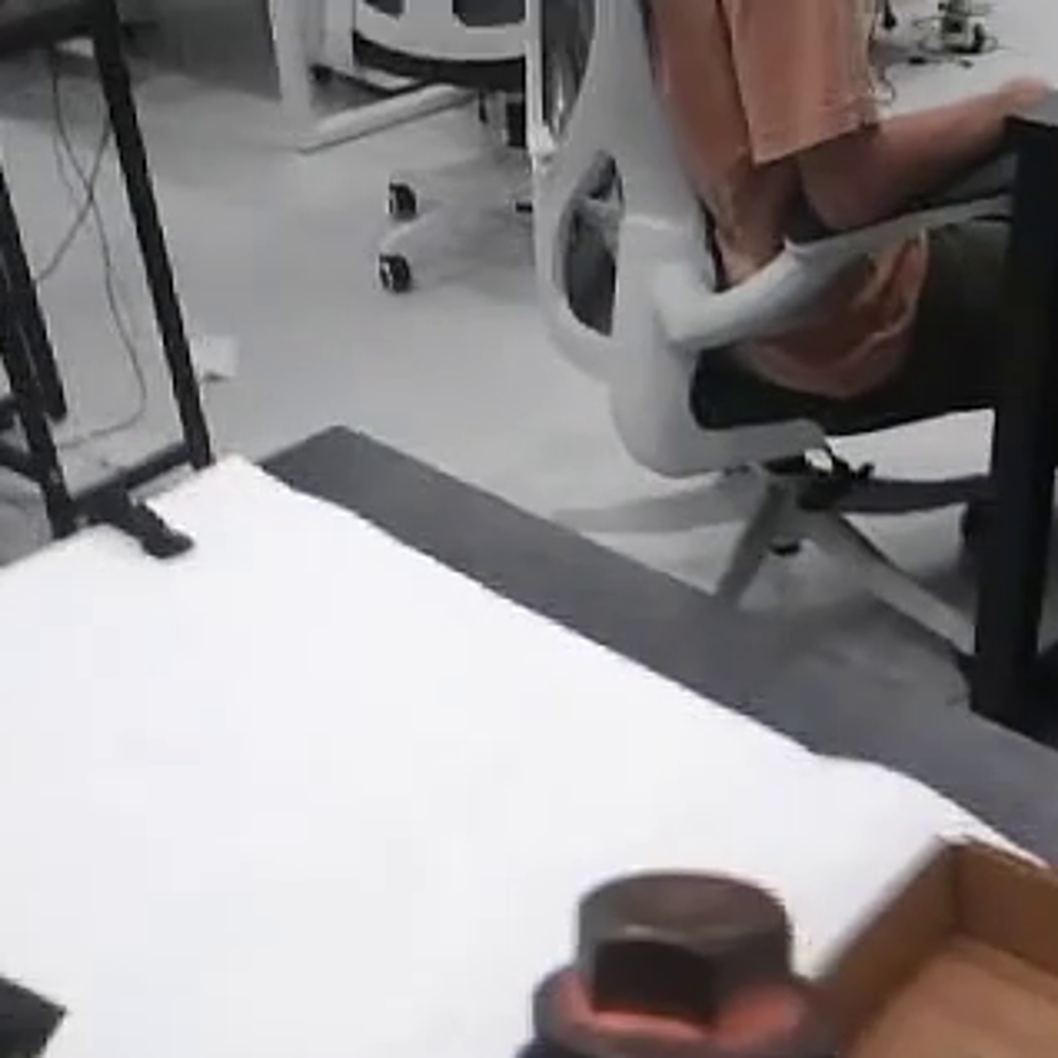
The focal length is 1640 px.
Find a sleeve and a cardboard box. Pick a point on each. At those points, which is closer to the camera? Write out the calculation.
Sleeve: pixel (800, 38), depth ≈ 133.0 cm
Cardboard box: pixel (999, 966), depth ≈ 60.1 cm
Comparison: 60.1 < 133.0
Closer to the camera: cardboard box
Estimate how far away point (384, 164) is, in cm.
342.7
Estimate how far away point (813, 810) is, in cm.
67.3
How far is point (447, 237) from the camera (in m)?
3.082
